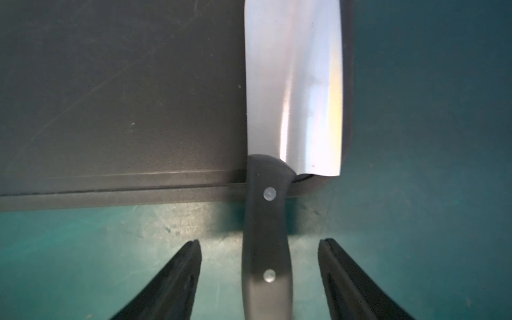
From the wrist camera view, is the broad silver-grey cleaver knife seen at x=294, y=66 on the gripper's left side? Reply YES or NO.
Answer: NO
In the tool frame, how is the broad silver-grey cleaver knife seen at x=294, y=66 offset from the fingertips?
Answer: right by 2.0 cm, up by 8.4 cm, forward by 6.8 cm
